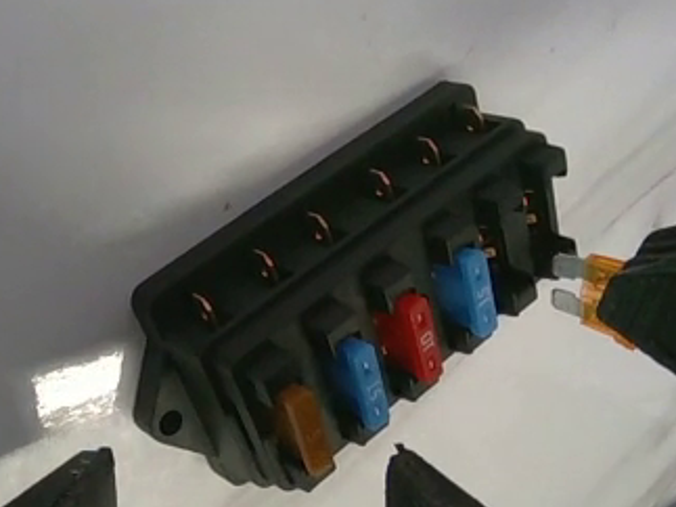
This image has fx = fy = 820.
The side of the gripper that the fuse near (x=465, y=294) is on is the right.
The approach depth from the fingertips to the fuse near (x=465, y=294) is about 36mm.
